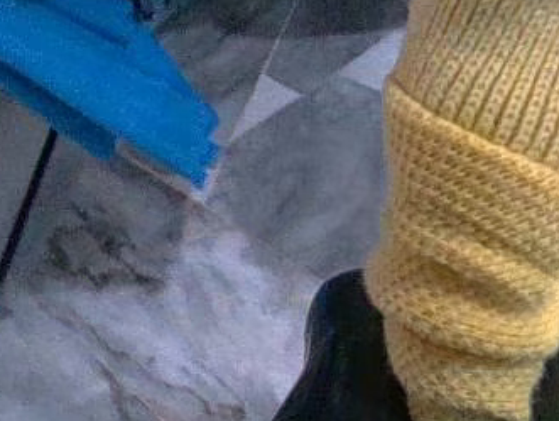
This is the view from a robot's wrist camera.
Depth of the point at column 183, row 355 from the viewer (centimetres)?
106
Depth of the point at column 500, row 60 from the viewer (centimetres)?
6
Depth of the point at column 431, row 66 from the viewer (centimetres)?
6
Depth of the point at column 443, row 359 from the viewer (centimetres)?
6
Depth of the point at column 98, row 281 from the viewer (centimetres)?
121
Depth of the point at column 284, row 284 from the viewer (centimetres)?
103
